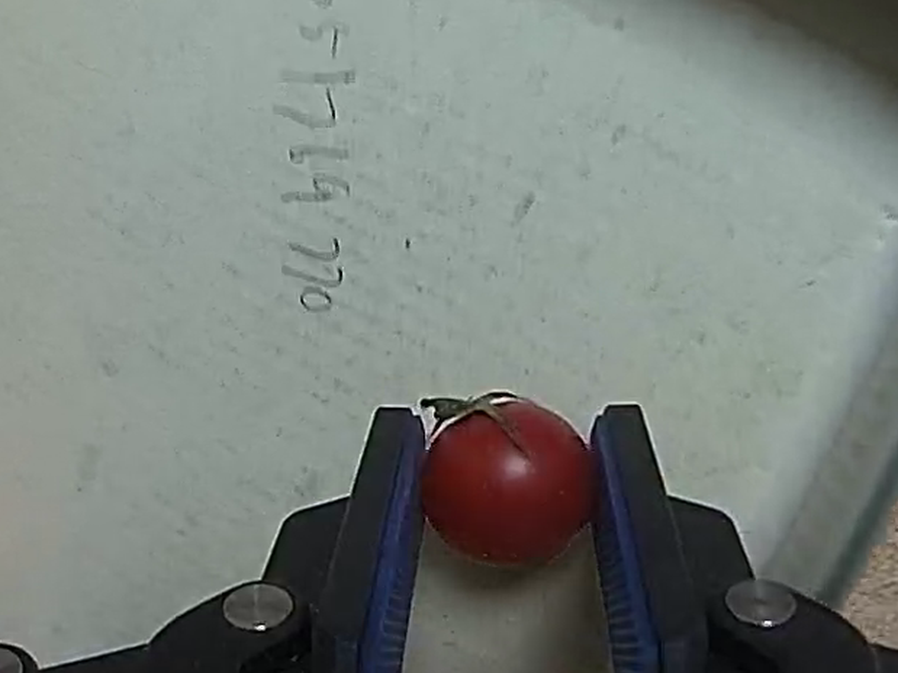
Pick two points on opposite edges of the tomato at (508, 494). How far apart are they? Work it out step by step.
True size ≈ 2.2 cm
Edge pixels: (508, 395), (508, 563)
Apparent size = 563 − 395 = 168 px
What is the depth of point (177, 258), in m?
0.15
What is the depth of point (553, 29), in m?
0.14
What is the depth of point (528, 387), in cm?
13.4
